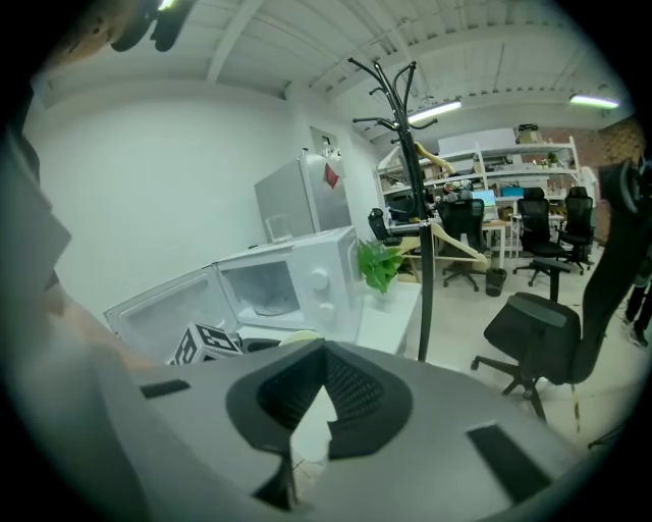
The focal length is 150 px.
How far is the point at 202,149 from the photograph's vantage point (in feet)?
2.79

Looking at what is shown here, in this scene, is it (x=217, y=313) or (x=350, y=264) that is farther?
(x=217, y=313)

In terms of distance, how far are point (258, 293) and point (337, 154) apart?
73.84 inches

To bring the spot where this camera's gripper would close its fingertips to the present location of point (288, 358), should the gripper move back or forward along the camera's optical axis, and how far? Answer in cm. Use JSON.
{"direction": "back", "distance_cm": 3.3}

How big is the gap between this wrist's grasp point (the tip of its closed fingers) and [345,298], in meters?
0.20

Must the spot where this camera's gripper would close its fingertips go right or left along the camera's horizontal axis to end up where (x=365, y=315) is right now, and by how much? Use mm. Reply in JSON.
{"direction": "right", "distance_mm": 127}

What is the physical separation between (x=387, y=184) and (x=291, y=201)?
9.201ft

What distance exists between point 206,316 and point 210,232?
0.81 m

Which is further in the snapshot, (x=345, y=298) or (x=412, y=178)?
(x=412, y=178)

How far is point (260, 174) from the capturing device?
123.1cm

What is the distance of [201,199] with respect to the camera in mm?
896

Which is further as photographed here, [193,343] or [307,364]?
[193,343]

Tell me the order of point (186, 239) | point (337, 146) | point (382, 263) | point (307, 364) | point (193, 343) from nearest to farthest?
point (307, 364) < point (193, 343) < point (382, 263) < point (186, 239) < point (337, 146)

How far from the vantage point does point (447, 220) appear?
1.43 meters

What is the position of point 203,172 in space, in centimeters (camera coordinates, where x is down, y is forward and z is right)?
(-65.1, 88.6, -91.9)

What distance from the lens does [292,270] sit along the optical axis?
1.185ft

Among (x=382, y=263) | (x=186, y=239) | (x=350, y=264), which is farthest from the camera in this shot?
(x=186, y=239)

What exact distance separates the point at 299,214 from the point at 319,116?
1.56m

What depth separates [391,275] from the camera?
0.40 metres

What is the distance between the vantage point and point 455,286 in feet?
5.12

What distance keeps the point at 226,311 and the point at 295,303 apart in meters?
0.25

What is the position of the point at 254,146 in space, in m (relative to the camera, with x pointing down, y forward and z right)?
(-1.049, 1.164, -0.660)

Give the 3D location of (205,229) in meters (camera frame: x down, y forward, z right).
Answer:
(-0.211, 0.932, -0.863)

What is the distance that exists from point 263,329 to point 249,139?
5.179 ft

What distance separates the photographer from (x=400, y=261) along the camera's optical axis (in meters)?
0.45

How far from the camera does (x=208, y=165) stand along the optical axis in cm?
90.6

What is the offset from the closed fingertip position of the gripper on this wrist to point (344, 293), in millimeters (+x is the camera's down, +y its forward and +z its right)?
(14, 192, 46)
